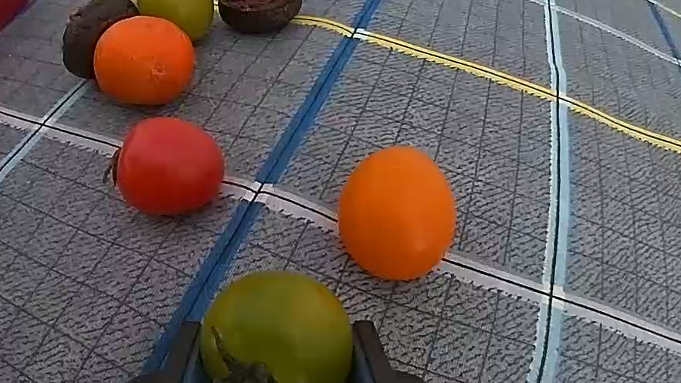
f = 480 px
If arms enter from the left and right edges of the photo and the nearer arm always does the grasp, should the right arm take the green fruit at (175, 2)?
no
A curtain drawn across the picture starting from the right side would cover which first, the green tomato at (278, 344) or the red tomato at (169, 164)?
the green tomato
If this photo were mirrored top-to-bottom, would the green fruit at (175, 2) appear on the left or right of the orange fruit at (397, 211)?
left
Which side edge of the image does the orange fruit at (397, 211) manage to be nearer to than the red tomato at (169, 164), right or left?
right
Would the lens need a shorter focus distance for the mandarin at (143, 59) than for the green tomato at (278, 344)?
no
